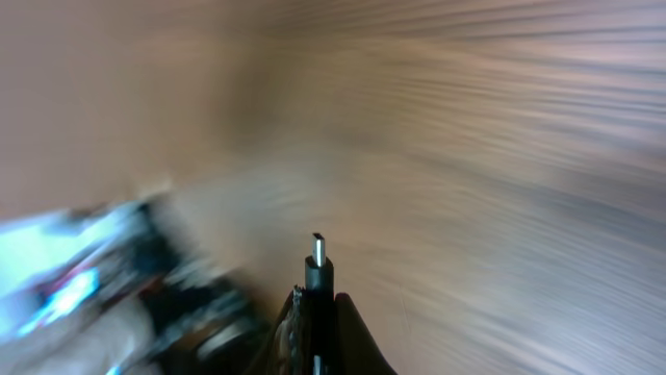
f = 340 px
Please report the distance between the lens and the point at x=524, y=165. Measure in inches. It's roughly 7.1 inches from the lens.
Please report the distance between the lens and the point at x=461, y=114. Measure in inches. It's roughly 7.9 inches from the lens.
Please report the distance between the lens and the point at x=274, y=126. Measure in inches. It's roughly 13.6 inches from the lens.
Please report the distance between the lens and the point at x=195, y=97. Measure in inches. It's roughly 18.6 inches from the lens.
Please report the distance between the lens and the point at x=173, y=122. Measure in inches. It's roughly 22.0 inches from the lens.
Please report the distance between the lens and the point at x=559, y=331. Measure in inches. It's roughly 7.4 inches from the lens.
